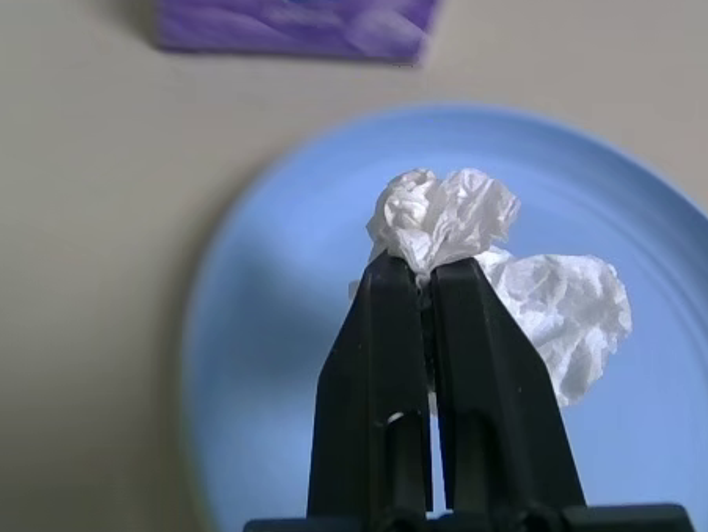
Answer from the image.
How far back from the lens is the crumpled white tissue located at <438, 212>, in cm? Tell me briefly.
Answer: Approximately 12.7 centimeters.
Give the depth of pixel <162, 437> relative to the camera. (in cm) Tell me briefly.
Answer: Its depth is about 17.5 centimeters.
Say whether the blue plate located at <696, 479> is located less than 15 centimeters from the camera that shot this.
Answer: no
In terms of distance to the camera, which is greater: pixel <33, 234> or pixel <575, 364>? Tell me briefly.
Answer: Pixel <33, 234>, I'd say.
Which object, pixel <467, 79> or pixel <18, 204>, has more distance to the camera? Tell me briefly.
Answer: I think pixel <467, 79>.
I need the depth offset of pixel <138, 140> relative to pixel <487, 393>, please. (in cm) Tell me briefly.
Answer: Close to 13.9 centimeters.
